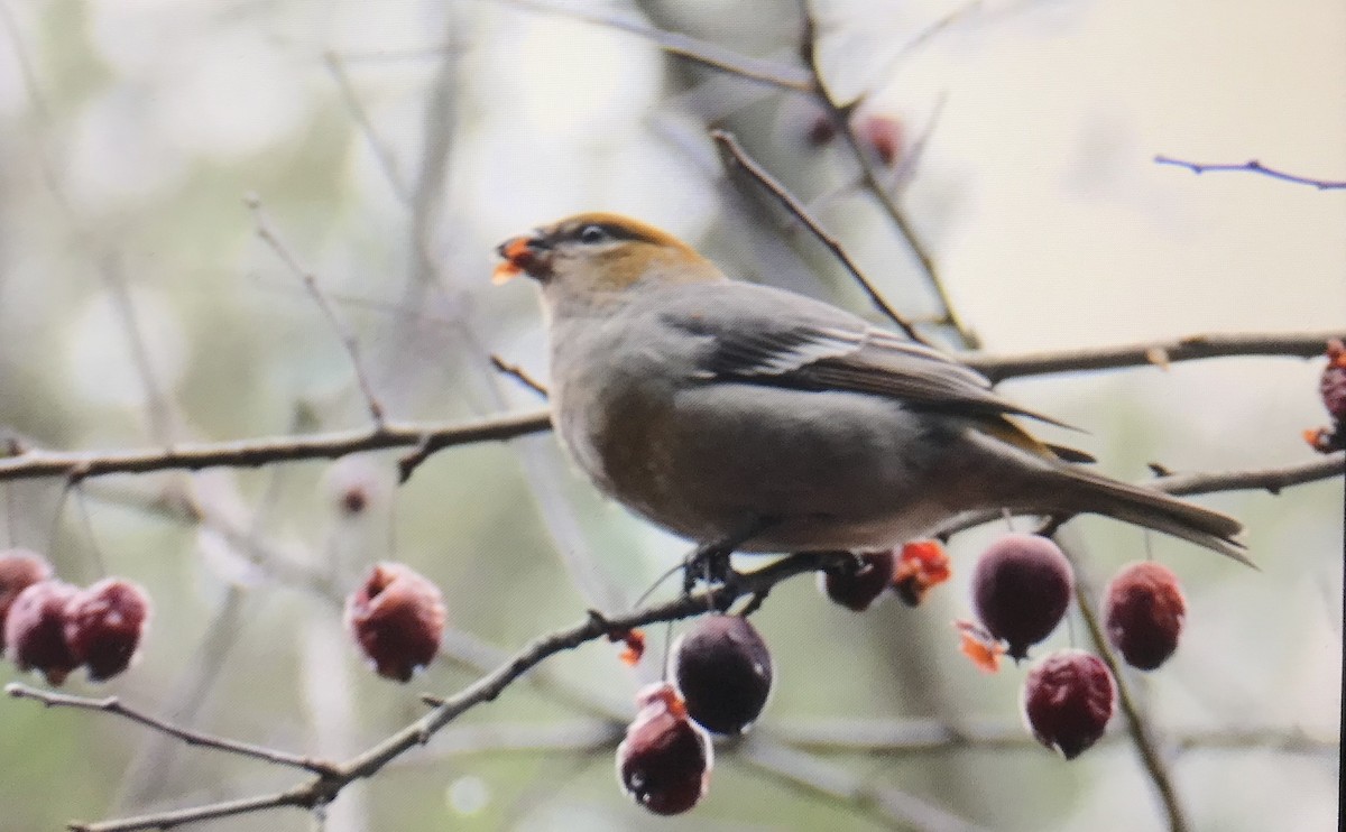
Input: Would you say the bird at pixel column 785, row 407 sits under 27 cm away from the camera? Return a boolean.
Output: False
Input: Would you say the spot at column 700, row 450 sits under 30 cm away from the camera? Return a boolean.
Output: False
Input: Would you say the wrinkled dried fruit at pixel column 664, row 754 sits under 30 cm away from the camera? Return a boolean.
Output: False
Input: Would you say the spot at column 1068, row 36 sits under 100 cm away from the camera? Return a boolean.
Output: True
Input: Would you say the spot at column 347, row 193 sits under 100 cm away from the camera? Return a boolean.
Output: True
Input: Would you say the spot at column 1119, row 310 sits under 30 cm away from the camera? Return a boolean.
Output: False
